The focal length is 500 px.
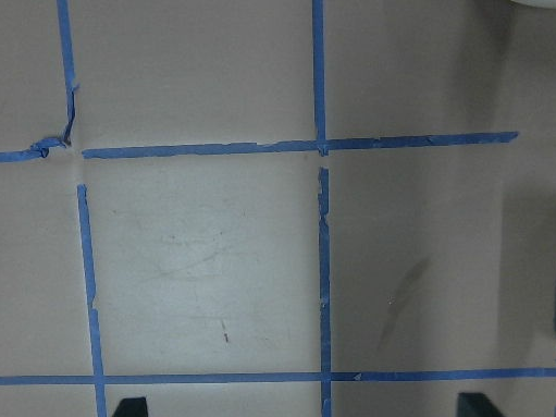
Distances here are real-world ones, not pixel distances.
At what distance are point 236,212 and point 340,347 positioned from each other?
0.176 metres

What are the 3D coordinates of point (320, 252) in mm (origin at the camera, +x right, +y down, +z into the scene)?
(42, 44, 505)

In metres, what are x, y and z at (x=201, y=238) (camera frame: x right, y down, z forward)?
(-0.077, 0.031, 0.504)

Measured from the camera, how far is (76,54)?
0.481m

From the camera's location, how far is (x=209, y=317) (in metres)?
0.515

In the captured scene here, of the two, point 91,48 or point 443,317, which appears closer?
point 91,48

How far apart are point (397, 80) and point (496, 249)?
19.2 cm

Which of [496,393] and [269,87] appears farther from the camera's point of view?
[496,393]

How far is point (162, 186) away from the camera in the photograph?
1.632 ft

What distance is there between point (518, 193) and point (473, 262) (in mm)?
79

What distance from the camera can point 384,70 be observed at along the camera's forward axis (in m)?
0.482

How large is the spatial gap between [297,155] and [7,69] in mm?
292

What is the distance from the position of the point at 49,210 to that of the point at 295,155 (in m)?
0.253

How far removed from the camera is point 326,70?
0.482 meters

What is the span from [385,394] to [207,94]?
14.00 inches

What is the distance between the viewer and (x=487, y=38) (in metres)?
0.478

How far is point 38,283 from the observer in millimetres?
511

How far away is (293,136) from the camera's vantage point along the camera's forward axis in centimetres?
49.0

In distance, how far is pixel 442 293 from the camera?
0.510 metres

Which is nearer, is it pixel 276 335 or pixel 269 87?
pixel 269 87

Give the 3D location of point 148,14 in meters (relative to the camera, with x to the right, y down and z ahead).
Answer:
(-0.121, -0.181, 0.476)
